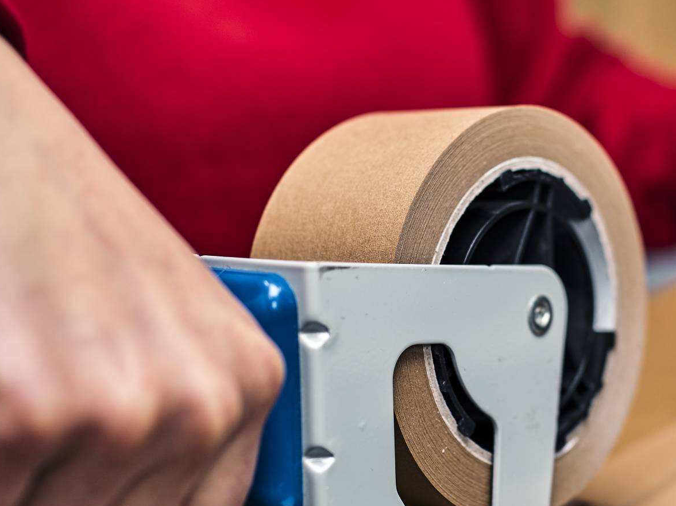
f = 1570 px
<question>Tell me how far it is between the black plastic tape core located at (530, 240) and the spot at pixel (220, 168). Give it in inches.</question>
<answer>5.9 in</answer>
<question>What distance is the black plastic tape core from the camera at, in inches?</question>
<answer>17.8 in</answer>
<question>Now find how far the spot at pixel (1, 328) is from the spot at pixel (256, 377). Give it in inches.</question>
<answer>2.2 in</answer>
<question>In terms of depth, which comes first from the camera: the spot at pixel (220, 168) or the spot at pixel (256, 377)?</question>
<answer>the spot at pixel (256, 377)</answer>
